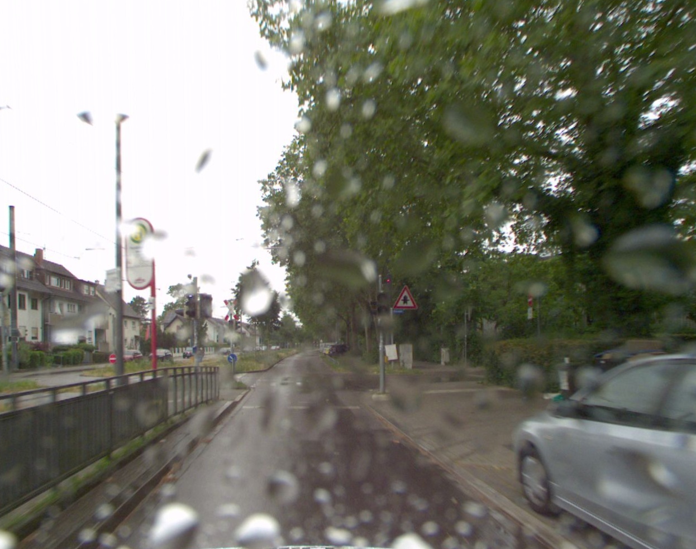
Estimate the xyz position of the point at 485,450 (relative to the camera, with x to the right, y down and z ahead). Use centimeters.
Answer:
(185, 240, 750)

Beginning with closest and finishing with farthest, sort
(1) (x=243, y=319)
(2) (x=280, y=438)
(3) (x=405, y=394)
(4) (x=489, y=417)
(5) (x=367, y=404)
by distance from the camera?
1. (2) (x=280, y=438)
2. (4) (x=489, y=417)
3. (5) (x=367, y=404)
4. (3) (x=405, y=394)
5. (1) (x=243, y=319)

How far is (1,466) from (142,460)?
2718 mm

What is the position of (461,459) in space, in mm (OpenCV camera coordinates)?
(1433, 2362, 6970)

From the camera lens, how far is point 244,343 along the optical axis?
103 ft

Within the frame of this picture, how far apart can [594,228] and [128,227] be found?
11.5 metres

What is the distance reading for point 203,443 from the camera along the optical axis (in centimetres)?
779

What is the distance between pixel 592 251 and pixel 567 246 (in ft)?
2.98

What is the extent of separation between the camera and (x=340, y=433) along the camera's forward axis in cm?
913

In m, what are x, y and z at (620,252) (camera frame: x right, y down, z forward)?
(6.29, -0.42, 13.76)

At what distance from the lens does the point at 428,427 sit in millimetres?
9693

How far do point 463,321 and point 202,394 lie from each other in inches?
879

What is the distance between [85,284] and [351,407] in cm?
5740

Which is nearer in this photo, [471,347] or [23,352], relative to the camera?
[471,347]

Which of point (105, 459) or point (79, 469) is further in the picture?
point (105, 459)

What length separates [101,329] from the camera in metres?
64.8

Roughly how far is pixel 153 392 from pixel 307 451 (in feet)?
8.24

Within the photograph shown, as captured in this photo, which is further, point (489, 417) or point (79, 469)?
point (489, 417)

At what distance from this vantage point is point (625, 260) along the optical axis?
13.9 m

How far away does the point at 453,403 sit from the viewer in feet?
42.7

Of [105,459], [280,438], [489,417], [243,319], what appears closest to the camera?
[105,459]

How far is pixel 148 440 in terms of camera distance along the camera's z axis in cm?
686

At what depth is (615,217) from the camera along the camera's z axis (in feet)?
45.0
